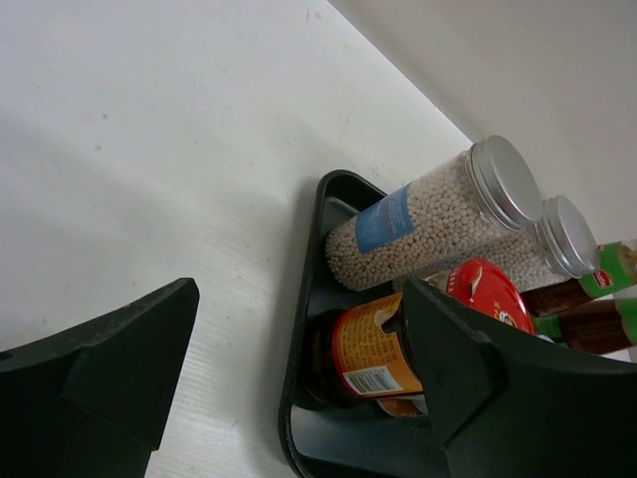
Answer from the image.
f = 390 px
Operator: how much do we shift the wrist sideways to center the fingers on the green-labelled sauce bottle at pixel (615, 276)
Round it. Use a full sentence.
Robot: The side offset from the fingertips to the green-labelled sauce bottle at pixel (615, 276) works out to 23cm to the right.
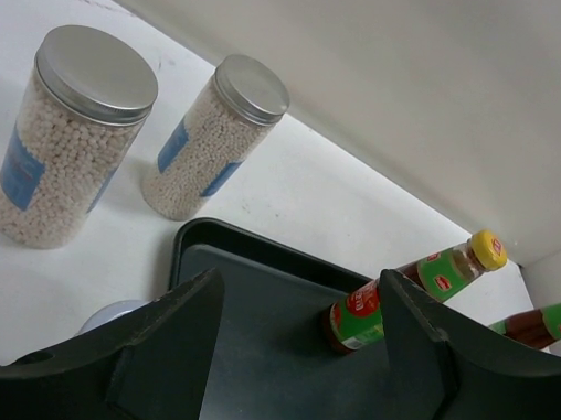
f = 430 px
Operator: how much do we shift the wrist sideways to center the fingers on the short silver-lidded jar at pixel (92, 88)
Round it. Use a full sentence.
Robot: The side offset from the fingertips to the short silver-lidded jar at pixel (92, 88) works out to 11cm to the left.
